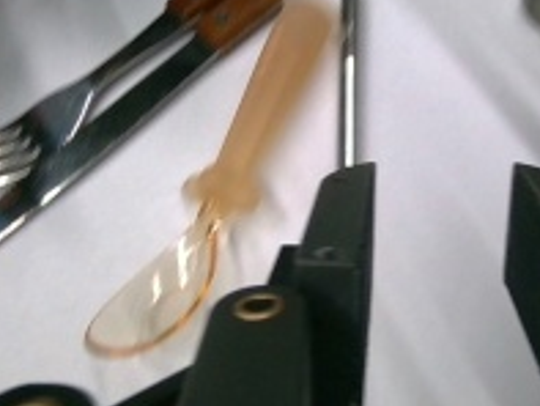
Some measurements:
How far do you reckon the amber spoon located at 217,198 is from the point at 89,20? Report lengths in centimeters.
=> 10.6 cm
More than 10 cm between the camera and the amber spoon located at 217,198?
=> yes
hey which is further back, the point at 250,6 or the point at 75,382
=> the point at 250,6
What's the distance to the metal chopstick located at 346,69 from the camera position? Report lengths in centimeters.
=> 19.6 cm
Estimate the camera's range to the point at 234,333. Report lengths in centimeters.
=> 6.8 cm
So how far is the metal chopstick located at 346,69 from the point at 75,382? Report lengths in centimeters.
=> 12.3 cm
